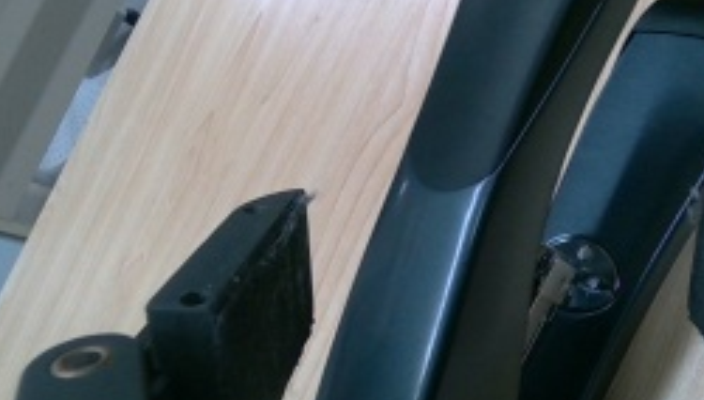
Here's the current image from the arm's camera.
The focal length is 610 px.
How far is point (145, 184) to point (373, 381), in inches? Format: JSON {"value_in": 13.2}
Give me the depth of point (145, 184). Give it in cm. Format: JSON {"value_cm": 43.6}
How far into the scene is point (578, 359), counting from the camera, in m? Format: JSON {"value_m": 0.174}
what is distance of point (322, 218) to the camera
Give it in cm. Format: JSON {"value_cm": 29.9}
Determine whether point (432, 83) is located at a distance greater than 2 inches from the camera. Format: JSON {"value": true}
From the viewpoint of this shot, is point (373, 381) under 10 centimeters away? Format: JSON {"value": false}
